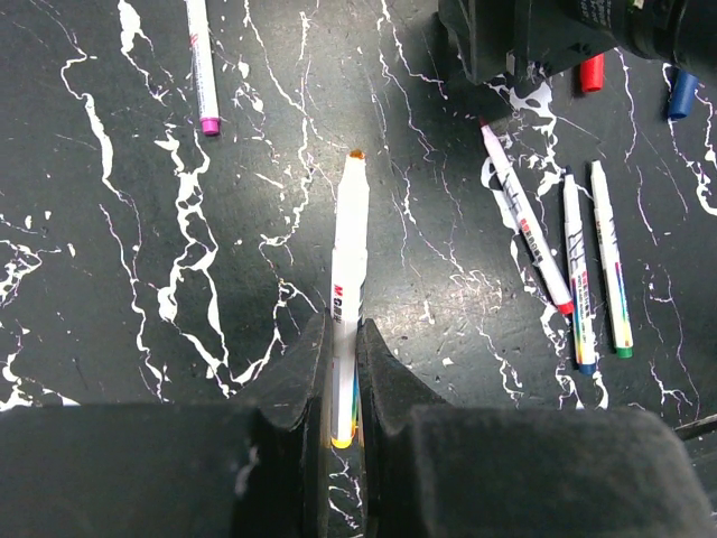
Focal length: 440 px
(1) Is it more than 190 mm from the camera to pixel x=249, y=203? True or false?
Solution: True.
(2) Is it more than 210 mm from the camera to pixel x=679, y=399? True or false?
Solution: True.
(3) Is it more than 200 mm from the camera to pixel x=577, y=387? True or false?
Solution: True.
